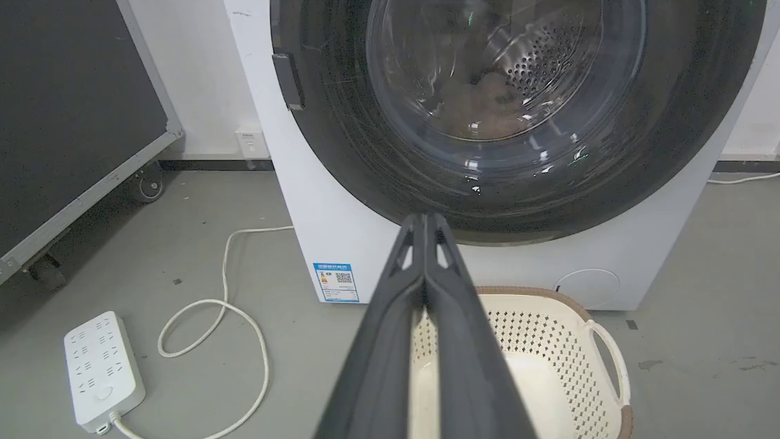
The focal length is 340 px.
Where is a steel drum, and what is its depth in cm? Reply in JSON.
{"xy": [535, 64], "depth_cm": 42.2}
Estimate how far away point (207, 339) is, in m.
0.655
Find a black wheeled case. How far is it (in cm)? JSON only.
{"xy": [56, 100], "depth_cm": 69.5}
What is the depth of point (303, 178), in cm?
50.0
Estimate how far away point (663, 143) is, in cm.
38.4
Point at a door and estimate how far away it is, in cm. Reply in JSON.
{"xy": [349, 156], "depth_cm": 43.9}
